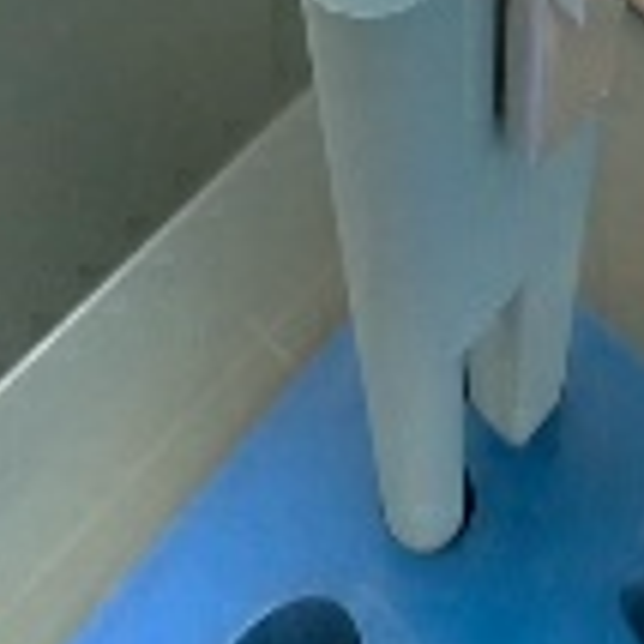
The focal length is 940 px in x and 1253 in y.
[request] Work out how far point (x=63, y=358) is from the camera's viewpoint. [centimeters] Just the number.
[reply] 32.8
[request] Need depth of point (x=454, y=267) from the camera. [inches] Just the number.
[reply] 6.4
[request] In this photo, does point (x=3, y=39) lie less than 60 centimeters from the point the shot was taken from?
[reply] Yes
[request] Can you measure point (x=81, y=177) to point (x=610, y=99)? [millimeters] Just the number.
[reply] 191
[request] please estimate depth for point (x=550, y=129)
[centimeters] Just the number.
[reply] 14.2
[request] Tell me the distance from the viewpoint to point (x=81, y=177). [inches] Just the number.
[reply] 12.6
